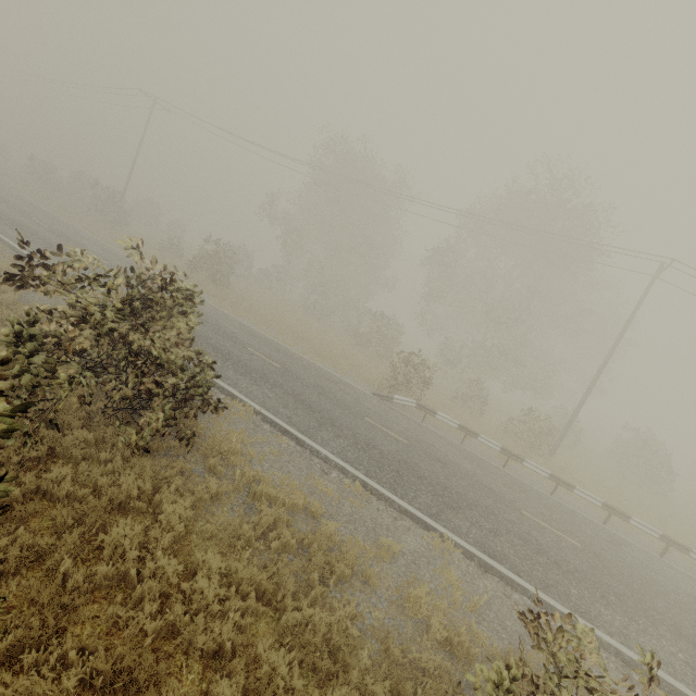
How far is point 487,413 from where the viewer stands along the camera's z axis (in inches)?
960

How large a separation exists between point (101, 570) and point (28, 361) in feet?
11.0

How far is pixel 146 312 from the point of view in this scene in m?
6.36

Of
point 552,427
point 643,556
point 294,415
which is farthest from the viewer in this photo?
point 552,427

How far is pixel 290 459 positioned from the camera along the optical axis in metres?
8.77

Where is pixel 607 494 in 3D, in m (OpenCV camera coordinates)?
(11.84, 6.68, 15.88)

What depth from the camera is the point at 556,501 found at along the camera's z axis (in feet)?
44.2

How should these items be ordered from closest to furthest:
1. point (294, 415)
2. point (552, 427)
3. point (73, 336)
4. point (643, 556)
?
point (73, 336), point (294, 415), point (643, 556), point (552, 427)

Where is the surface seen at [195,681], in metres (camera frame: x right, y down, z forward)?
(-1.76, 3.83, 4.00)

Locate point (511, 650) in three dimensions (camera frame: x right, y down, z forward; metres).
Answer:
(2.61, 4.83, 5.55)

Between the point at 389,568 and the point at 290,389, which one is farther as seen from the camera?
the point at 290,389

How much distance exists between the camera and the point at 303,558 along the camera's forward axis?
607 cm

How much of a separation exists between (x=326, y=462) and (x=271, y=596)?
167 inches

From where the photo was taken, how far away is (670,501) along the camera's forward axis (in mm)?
22281

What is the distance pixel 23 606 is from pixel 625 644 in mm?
10571

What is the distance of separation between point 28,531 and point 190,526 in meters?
2.11

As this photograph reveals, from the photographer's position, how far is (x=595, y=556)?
10.2 meters

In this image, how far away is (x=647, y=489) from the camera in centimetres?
2294

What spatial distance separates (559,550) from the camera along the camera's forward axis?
9648 mm

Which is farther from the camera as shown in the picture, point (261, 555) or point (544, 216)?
point (544, 216)

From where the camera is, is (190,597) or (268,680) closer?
(268,680)
